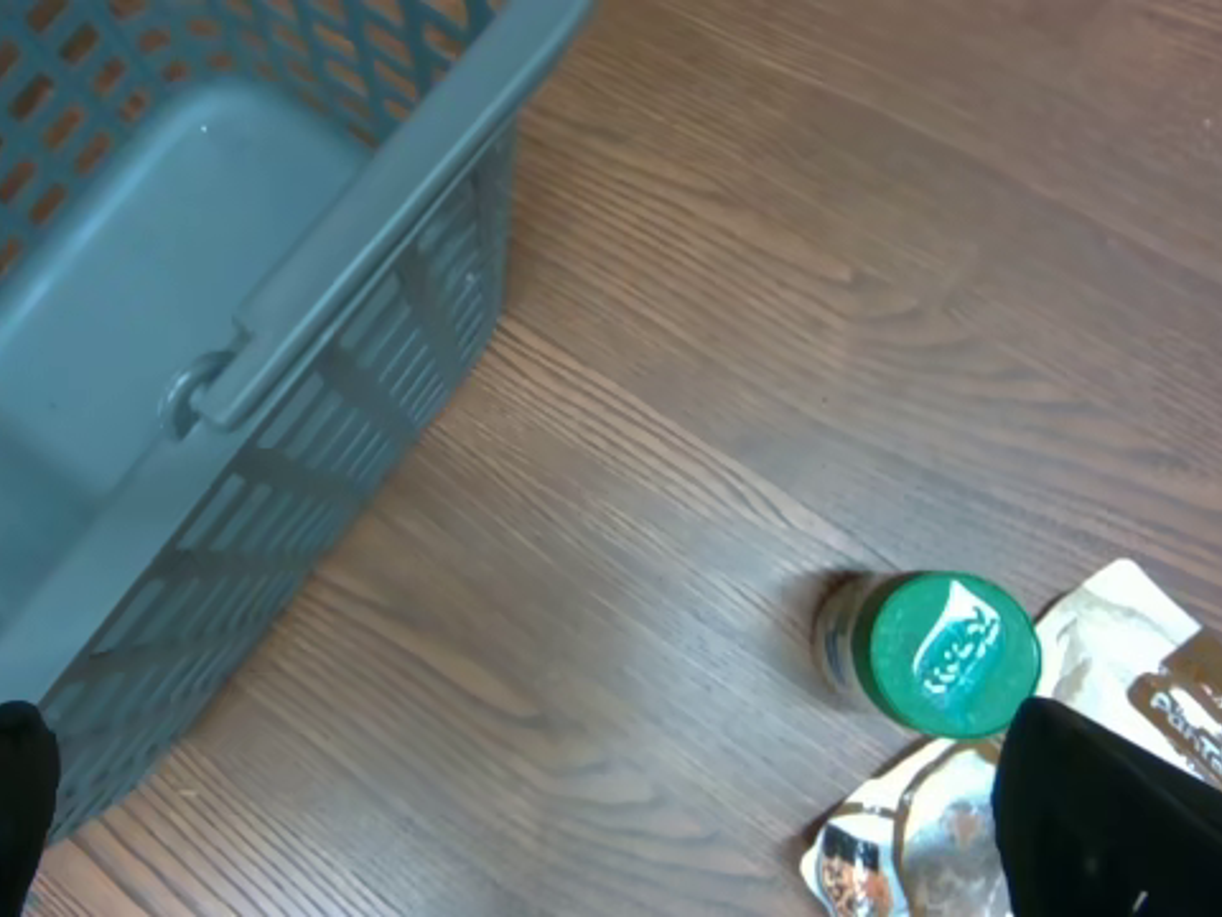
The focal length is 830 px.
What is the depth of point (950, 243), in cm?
43.7
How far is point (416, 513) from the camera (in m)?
0.439
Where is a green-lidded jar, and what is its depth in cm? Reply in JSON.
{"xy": [922, 635], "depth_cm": 32.3}
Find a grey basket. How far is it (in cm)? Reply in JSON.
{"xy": [98, 233], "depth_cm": 44.5}
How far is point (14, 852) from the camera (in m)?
0.090
